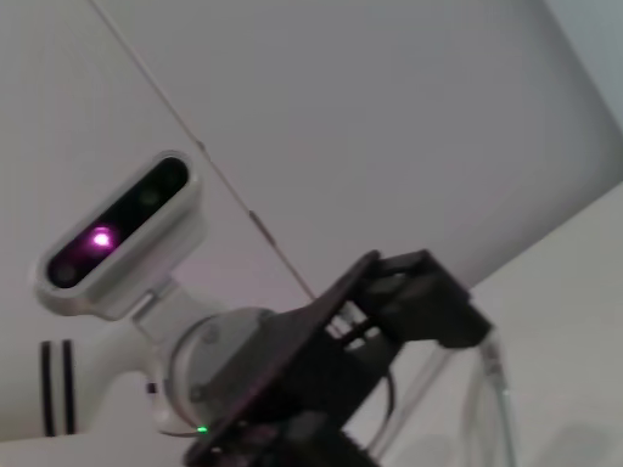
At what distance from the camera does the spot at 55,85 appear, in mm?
Approximately 659 millimeters.
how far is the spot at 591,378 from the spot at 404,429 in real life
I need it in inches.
Approximately 6.4 inches.
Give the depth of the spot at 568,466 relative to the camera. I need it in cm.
Approximately 49.4 centimeters.
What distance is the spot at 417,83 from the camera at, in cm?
Approximately 71.0 centimeters.
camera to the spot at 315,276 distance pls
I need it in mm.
Approximately 742 millimeters.
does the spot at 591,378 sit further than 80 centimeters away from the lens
No.
